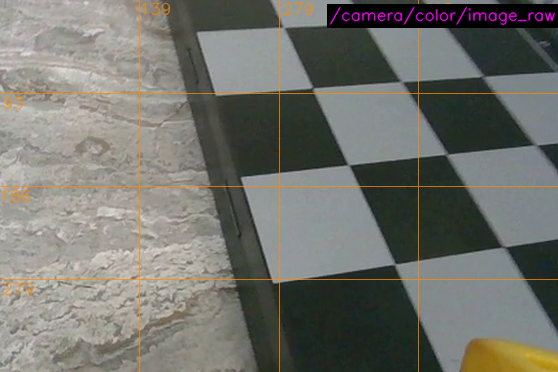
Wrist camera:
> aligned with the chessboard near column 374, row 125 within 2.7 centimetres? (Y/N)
N
